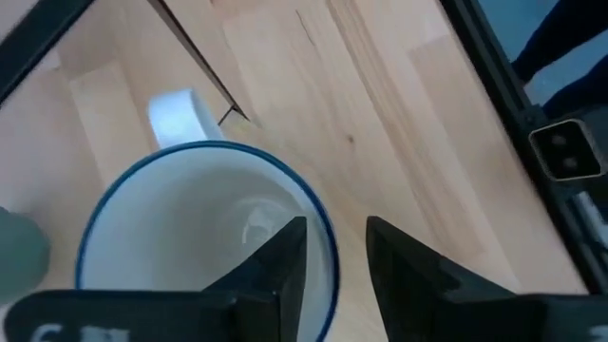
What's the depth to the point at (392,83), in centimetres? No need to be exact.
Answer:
28 centimetres.
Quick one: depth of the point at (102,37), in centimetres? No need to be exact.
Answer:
29 centimetres.
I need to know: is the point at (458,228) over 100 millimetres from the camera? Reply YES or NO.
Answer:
YES.
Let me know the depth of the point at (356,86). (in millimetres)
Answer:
280 millimetres.
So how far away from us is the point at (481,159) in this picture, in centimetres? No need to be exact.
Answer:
27 centimetres.
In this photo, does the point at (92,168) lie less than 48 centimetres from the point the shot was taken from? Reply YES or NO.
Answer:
YES.
